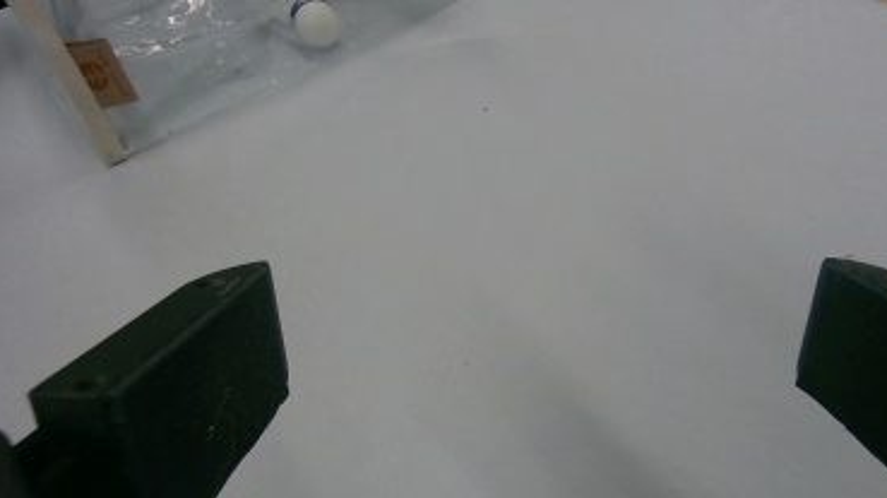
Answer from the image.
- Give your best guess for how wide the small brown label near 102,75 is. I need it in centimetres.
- 1.8 centimetres
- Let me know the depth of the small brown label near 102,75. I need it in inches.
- 10.1 inches
